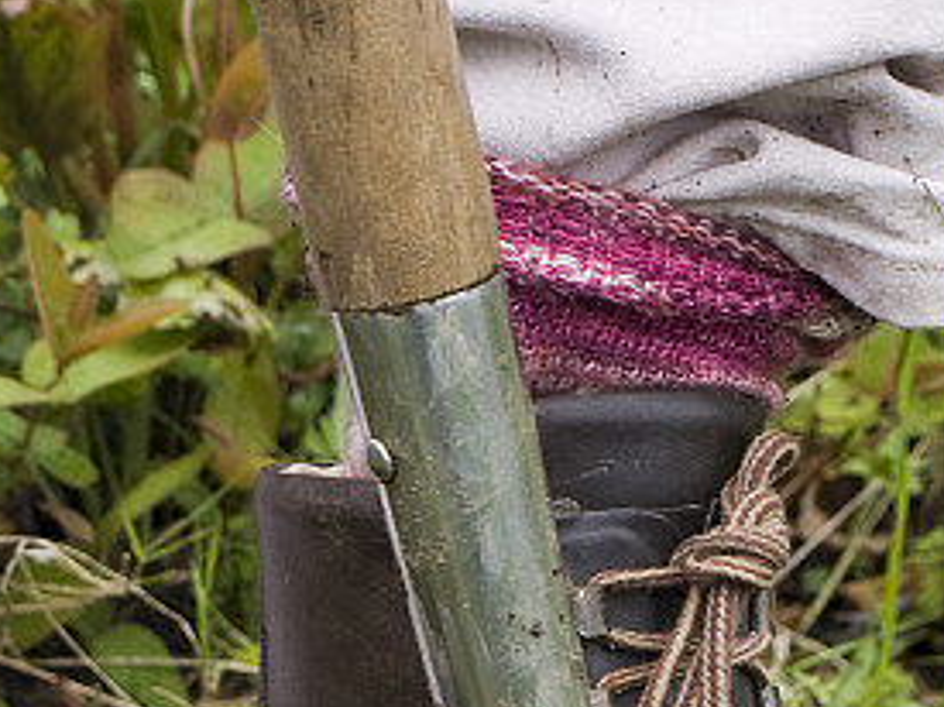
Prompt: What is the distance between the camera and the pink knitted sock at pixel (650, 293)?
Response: 43.5 in, roughly.

